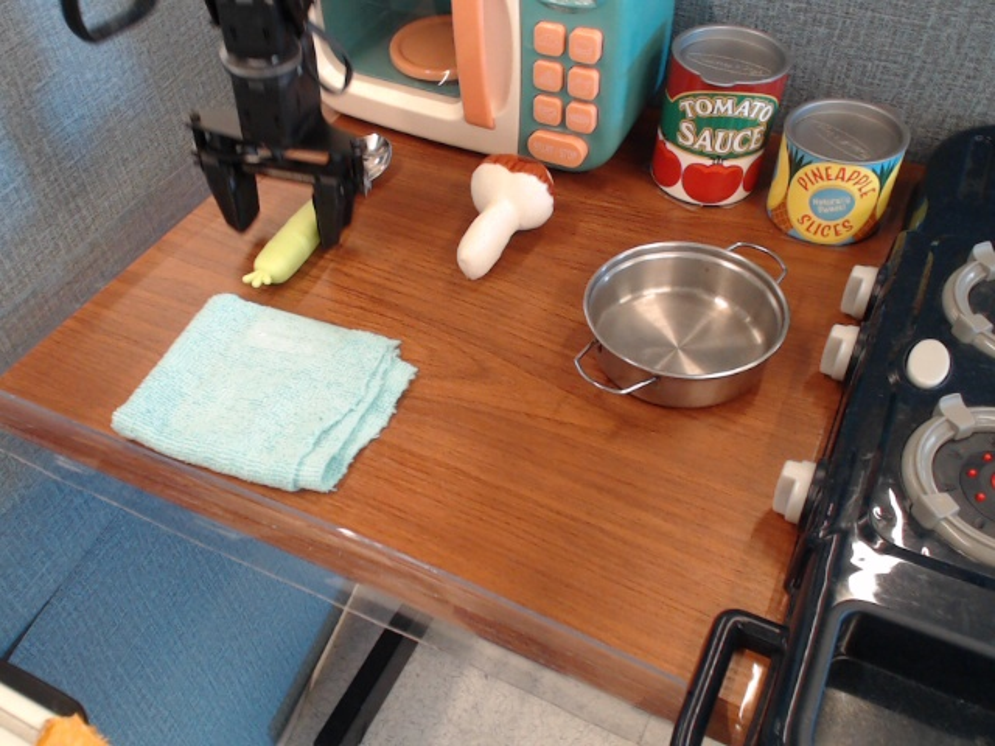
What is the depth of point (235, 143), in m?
0.537
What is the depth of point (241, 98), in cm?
49.1
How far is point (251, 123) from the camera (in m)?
0.501
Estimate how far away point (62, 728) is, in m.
0.268
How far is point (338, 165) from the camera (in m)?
0.513
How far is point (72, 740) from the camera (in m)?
0.265
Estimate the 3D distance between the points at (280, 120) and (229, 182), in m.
0.057
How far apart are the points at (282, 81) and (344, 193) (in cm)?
7.0
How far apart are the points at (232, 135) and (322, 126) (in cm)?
4.8
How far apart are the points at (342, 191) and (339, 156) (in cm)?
1.9
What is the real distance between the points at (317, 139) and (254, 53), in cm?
5.6
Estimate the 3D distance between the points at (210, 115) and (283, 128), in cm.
5.6
